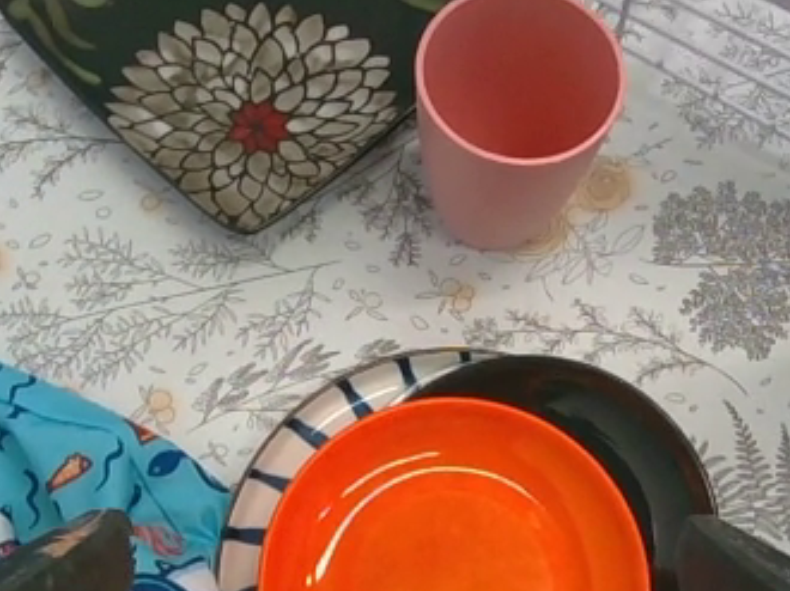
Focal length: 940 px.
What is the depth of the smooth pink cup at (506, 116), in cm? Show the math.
Physical size ≈ 7.6 cm
Endpoints: (420, 116), (616, 116)
Size in pixels = 616 − 420 = 196 px
Depth = focal length × physical size / size in pixels = 940 × 7.6 / 196 = 36.4 cm
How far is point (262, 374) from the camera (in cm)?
42.7
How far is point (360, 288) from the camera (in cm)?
43.8
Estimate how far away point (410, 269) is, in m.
0.441
